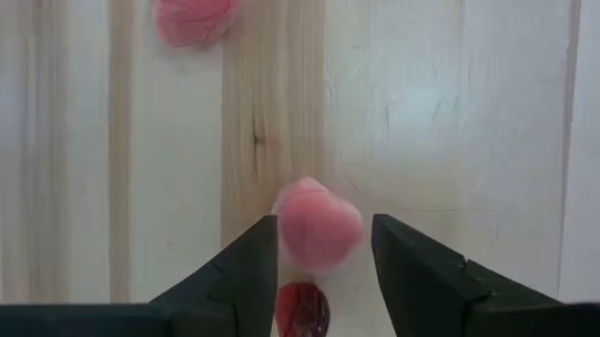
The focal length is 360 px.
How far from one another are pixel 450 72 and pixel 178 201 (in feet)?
0.375

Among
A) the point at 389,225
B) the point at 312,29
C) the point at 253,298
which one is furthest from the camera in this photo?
the point at 312,29

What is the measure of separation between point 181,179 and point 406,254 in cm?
9.0

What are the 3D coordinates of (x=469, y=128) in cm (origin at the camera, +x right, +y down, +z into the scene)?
(6.4, -1.5, 13.7)

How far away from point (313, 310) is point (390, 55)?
9.7 cm

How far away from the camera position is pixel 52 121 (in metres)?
0.133

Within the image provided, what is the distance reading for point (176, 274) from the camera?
13.9 centimetres

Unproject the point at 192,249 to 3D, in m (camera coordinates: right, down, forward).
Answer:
(-0.042, 0.032, 0.138)

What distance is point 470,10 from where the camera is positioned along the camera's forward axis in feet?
0.439

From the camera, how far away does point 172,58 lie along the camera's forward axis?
0.436ft

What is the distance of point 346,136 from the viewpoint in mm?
136

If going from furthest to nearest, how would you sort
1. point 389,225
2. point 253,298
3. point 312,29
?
point 312,29, point 389,225, point 253,298

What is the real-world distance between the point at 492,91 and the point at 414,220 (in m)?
0.057

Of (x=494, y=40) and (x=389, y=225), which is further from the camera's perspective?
(x=494, y=40)

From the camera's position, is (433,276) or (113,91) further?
(113,91)

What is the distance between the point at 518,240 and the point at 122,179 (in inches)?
6.10

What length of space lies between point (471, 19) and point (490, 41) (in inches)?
0.43

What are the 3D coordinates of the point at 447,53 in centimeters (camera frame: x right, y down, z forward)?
(5.5, -4.3, 13.5)

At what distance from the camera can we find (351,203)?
0.137 m

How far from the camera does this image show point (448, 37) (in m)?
0.134

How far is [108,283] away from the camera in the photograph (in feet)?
0.454

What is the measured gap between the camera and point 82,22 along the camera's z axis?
13.1 centimetres
